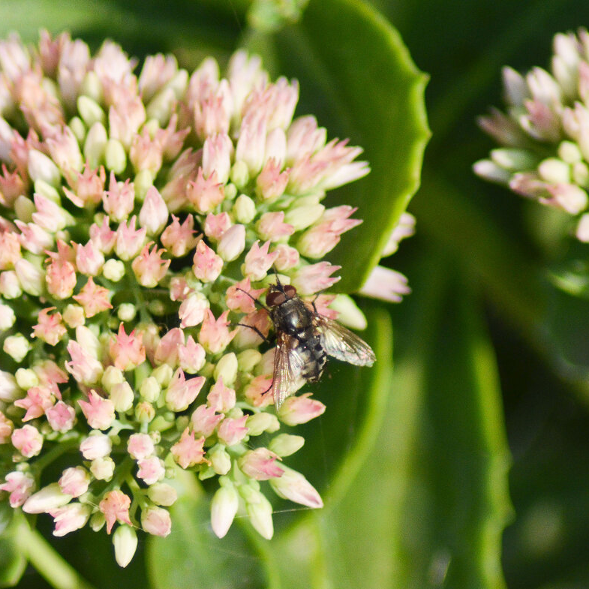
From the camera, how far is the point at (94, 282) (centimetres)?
Approx. 10 centimeters
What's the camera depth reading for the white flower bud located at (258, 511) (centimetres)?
Approx. 10 centimeters
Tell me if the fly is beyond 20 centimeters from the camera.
No
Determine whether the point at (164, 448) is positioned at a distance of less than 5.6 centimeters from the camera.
No
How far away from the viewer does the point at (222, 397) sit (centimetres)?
Approx. 10 centimeters
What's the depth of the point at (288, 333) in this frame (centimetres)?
Approx. 10 centimeters
